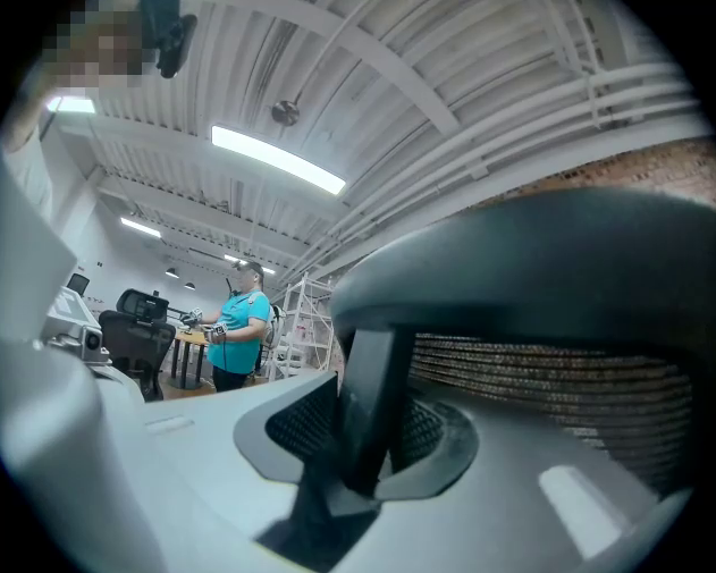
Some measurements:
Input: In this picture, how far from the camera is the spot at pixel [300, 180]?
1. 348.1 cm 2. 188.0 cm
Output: 2. 188.0 cm
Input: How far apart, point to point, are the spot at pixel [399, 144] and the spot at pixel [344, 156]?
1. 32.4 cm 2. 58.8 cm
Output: 2. 58.8 cm
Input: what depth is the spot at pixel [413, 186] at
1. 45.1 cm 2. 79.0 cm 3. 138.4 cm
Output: 3. 138.4 cm
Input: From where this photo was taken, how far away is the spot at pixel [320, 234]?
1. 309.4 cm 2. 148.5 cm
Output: 1. 309.4 cm
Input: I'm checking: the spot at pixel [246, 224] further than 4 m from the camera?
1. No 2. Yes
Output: 1. No
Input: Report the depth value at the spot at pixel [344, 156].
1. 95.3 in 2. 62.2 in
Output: 2. 62.2 in
